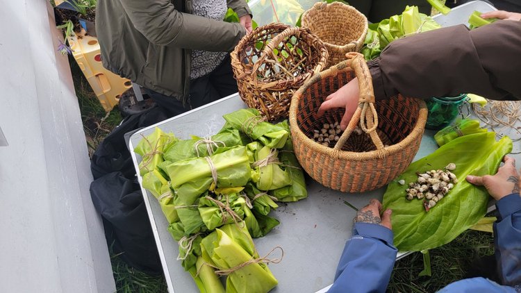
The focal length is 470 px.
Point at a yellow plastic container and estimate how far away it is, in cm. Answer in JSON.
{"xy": [97, 71], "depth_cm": 211.3}
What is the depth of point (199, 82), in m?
1.770
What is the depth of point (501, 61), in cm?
101.2
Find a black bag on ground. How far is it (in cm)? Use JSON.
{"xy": [125, 195], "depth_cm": 160.0}
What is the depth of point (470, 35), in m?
1.032
